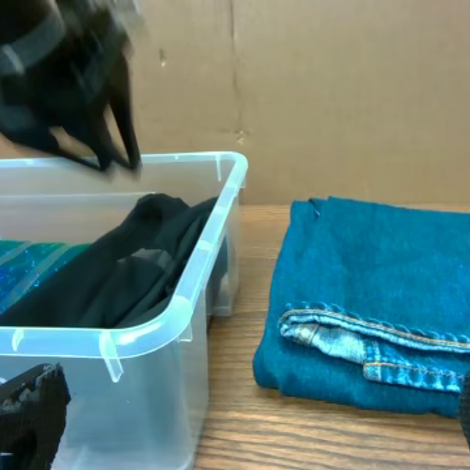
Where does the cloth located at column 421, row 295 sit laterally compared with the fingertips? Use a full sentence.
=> Seen from the wrist camera, the cloth located at column 421, row 295 is offset from the fingertips by 126 mm right.
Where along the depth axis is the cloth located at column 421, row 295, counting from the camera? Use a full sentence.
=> From where the picture was taken, the cloth located at column 421, row 295 is about 339 mm away.
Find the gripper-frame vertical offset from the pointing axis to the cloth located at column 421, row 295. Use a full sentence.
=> For the arm to point straight at the cloth located at column 421, row 295, its up/down shift in gripper coordinates is 115 mm down.
